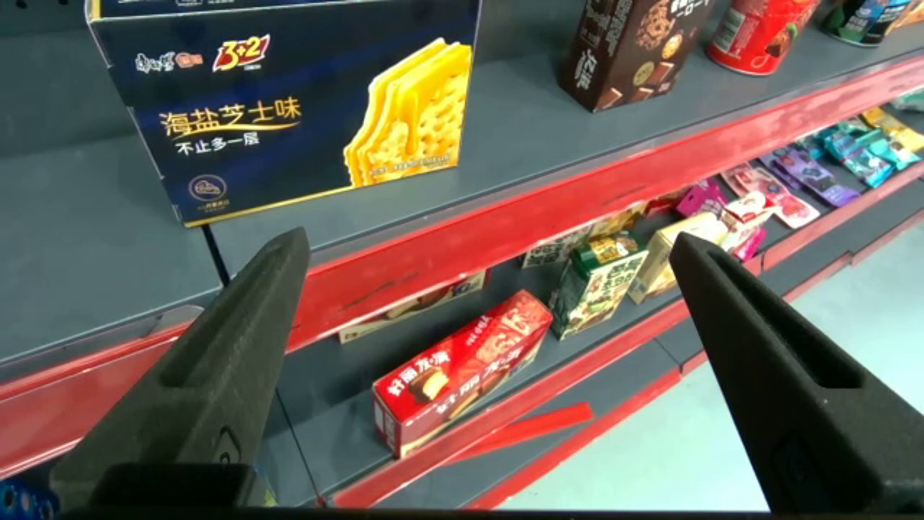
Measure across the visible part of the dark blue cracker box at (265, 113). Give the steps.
True span ≈ 15.7 cm
Endpoints: (132, 113), (464, 113)
Span in pixels = 464 − 132 = 332 px
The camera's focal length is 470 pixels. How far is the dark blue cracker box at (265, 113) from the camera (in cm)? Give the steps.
Distance from the camera = focal length × true span / span in pixels = 470 × 15.7 / 332 = 22.2 cm
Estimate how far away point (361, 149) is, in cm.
25.6
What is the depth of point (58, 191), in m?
0.25
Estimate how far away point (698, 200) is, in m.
0.82
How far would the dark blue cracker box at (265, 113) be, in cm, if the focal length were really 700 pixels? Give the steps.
Distance from the camera = focal length × true span / span in pixels = 700 × 15.7 / 332 = 33.1 cm
